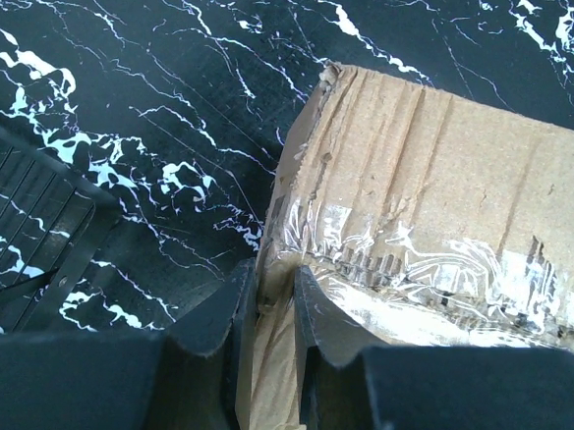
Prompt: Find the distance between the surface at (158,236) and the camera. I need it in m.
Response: Its depth is about 0.307 metres.

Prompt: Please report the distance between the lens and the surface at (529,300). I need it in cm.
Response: I'd say 15.5 centimetres.

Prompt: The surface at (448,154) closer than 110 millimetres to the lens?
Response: No

